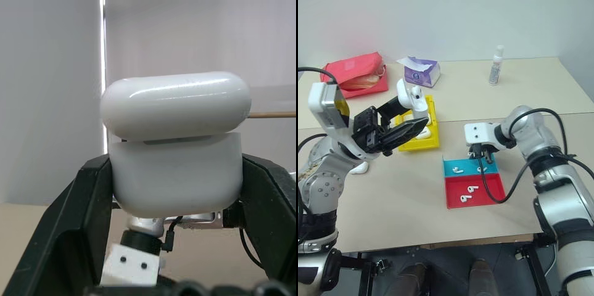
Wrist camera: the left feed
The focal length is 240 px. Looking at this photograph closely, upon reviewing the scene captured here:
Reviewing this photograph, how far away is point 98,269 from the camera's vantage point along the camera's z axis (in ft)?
0.233

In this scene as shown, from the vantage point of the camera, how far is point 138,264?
261 mm

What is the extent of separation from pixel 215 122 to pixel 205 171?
0.062ft

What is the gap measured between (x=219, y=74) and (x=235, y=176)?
0.037 meters

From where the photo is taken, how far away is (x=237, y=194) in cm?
9.0

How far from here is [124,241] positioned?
28.2 cm

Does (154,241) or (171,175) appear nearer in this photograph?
(171,175)

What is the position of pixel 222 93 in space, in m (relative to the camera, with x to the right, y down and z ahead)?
(0.023, -0.017, 0.075)

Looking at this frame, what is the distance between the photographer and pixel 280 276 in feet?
0.218

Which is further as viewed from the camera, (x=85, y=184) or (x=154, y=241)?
(x=154, y=241)

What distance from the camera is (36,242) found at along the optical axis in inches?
2.40

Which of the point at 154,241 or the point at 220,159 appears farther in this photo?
the point at 154,241

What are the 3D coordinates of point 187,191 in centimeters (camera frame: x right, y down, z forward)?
(1.4, 1.6, 8.7)

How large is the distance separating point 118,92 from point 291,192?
5.8cm

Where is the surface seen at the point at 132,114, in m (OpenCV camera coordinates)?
(-0.005, -0.010, 0.076)

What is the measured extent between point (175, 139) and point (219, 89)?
0.022 m

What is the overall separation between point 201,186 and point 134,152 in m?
0.027

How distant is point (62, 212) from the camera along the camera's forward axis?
64mm

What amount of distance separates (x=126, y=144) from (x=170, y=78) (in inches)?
1.08

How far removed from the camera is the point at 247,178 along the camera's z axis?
0.089 meters

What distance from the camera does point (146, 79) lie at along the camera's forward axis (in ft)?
0.264
